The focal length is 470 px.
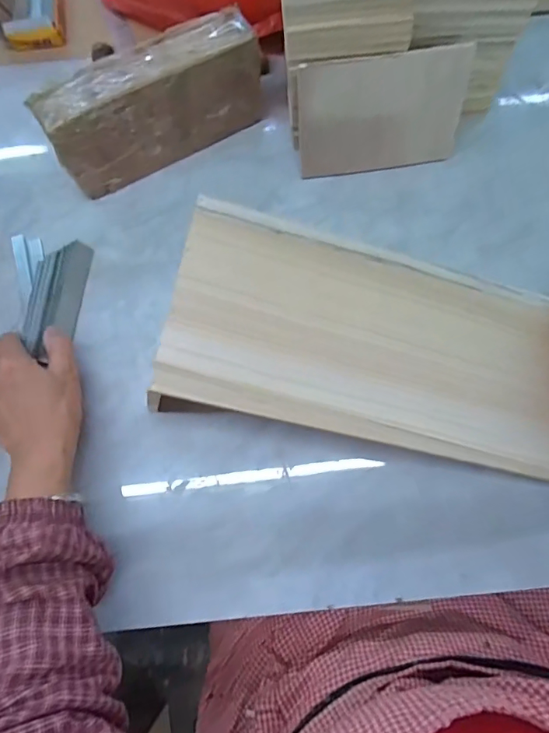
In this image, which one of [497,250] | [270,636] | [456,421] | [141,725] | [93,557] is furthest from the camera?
[141,725]

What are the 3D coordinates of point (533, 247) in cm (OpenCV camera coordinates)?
(25.1, -11.5, 45.4)

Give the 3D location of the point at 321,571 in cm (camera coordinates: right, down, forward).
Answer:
(3.9, 16.9, 38.8)

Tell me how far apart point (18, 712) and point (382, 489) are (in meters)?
0.28

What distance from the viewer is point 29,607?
0.29m

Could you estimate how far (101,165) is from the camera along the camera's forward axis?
17.80 inches

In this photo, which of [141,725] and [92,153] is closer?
[92,153]

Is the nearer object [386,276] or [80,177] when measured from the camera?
[386,276]

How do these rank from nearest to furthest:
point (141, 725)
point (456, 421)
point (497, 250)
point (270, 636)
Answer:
point (456, 421), point (270, 636), point (497, 250), point (141, 725)

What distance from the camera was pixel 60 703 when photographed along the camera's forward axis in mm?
253

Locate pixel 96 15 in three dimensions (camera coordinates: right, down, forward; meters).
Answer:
(-0.213, -0.418, 0.559)

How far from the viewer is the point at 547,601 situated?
1.393ft

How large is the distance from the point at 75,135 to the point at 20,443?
0.27m

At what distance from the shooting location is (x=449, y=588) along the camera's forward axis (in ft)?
1.22

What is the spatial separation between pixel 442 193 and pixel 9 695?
525mm

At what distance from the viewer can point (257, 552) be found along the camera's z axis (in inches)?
15.27

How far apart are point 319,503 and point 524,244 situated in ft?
1.04

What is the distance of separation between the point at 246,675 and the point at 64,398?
0.29 m

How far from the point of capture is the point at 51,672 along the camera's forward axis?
0.27 m

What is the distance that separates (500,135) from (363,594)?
18.50 inches

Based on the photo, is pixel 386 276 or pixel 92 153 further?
pixel 92 153

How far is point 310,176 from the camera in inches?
19.25

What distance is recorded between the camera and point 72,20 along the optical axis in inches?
21.95
